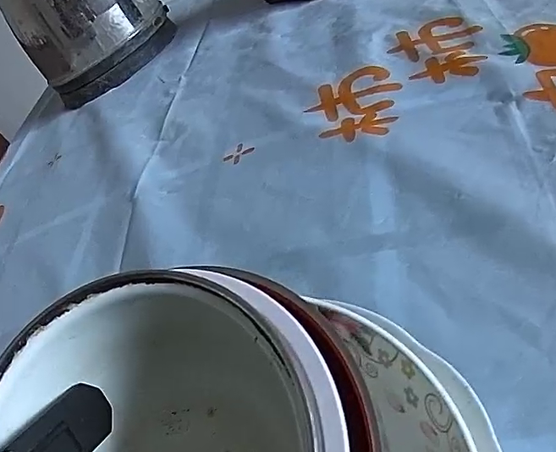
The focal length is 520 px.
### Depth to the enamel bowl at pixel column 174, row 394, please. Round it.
6in

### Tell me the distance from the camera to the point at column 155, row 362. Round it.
6in

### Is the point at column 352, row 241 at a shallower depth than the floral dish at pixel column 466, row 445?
No

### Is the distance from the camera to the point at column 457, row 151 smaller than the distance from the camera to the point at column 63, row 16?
Yes

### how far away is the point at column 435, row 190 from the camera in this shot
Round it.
10in

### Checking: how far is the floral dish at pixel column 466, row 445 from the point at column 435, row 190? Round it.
6in

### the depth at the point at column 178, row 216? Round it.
13in

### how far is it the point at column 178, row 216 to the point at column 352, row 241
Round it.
5in

